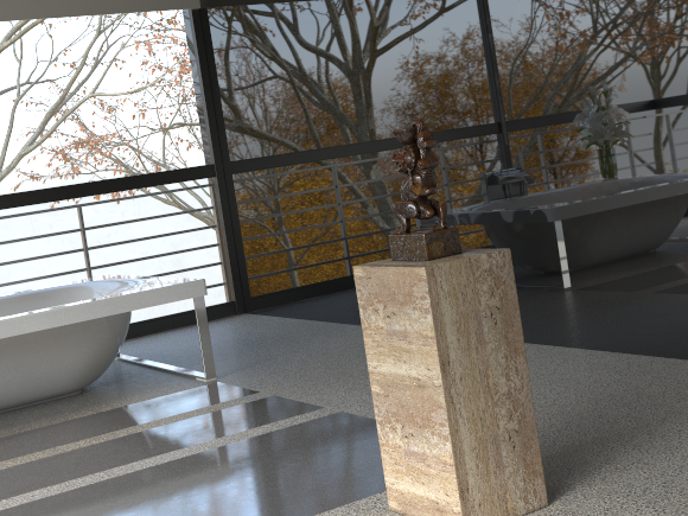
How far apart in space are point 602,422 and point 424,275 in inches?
48.8

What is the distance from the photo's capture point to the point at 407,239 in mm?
2890

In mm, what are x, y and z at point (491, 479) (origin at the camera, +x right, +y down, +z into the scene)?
(377, 571, 2820)

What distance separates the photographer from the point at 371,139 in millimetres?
5840

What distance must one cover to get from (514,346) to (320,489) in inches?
32.9

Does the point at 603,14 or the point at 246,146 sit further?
the point at 246,146

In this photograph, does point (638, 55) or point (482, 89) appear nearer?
point (638, 55)

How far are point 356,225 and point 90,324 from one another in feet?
5.69

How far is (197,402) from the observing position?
15.6 ft

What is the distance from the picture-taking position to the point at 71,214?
8.44 metres

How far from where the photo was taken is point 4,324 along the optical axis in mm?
4652

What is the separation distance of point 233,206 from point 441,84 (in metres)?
2.49

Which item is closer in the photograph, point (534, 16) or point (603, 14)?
point (603, 14)

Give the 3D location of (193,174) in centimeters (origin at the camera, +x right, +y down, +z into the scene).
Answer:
(-105, -58, 726)

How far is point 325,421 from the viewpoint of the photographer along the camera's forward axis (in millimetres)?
4132

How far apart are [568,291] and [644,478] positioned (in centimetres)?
184

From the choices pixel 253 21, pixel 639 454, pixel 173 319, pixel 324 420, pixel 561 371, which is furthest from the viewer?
pixel 173 319

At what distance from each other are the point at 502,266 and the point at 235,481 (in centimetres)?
125

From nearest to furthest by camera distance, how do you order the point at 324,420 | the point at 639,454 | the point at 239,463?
the point at 639,454
the point at 239,463
the point at 324,420

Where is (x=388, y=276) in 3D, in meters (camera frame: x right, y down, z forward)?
(0.12, 0.05, 2.84)

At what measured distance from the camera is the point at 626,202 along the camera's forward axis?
14.6ft

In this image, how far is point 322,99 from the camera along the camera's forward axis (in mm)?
6178

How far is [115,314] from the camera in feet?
17.1
